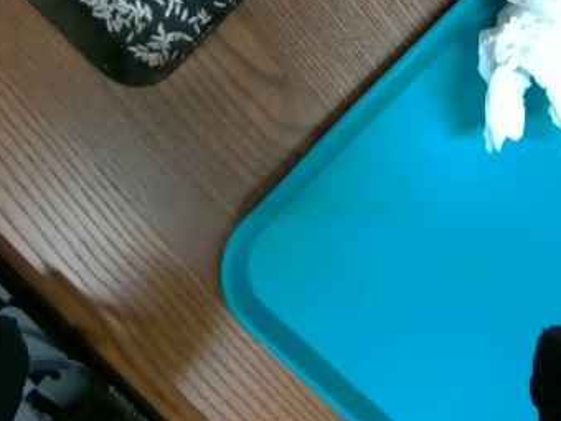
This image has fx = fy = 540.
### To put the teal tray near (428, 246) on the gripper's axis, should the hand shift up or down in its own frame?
Down

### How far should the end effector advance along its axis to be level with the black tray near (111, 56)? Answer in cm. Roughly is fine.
About 22 centimetres

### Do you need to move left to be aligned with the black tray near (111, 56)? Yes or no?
Yes

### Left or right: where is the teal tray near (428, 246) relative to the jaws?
Right

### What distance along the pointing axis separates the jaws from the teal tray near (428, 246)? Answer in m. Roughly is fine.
About 0.19 metres

